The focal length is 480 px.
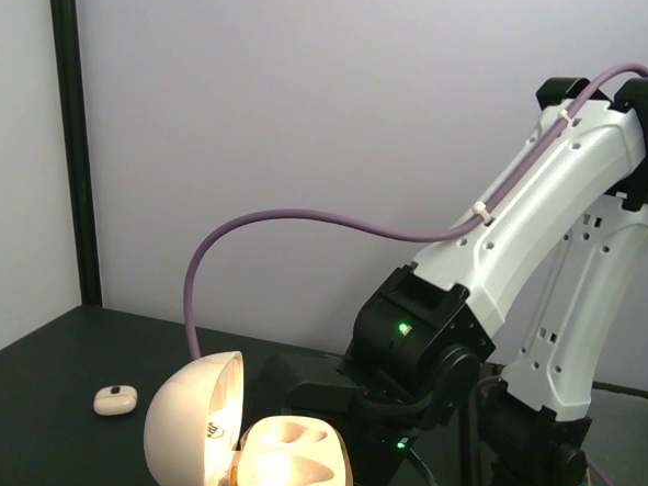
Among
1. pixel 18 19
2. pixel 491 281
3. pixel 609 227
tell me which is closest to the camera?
pixel 491 281

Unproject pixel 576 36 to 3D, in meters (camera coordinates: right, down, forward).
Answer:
(0.326, -0.268, 0.647)

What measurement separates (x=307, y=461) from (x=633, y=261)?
39.6 centimetres

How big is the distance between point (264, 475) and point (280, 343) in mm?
734

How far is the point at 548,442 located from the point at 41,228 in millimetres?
827

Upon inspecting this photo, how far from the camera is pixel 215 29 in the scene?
2.464ft

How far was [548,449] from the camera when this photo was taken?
0.435 meters

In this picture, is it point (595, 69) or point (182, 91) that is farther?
point (182, 91)

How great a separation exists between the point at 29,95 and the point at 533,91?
0.775 metres

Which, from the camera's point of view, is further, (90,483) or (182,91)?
(182,91)

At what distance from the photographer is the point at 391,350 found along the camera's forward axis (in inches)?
12.18

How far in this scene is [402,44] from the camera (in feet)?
2.287

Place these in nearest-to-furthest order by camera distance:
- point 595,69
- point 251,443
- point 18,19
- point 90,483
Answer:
point 251,443 < point 90,483 < point 595,69 < point 18,19

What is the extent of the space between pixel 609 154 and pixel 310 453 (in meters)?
0.327

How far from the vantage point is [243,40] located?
2.448 feet

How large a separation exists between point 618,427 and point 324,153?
0.569 meters

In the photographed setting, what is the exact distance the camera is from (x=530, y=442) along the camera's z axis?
1.439ft

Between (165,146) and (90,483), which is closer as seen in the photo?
(90,483)

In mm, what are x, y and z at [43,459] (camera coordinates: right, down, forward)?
(-326, 251, 521)

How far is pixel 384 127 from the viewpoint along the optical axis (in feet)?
2.412

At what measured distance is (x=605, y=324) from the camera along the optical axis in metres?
0.422

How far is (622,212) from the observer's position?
0.386 metres

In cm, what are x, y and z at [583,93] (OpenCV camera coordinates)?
(18.7, -10.8, 36.0)
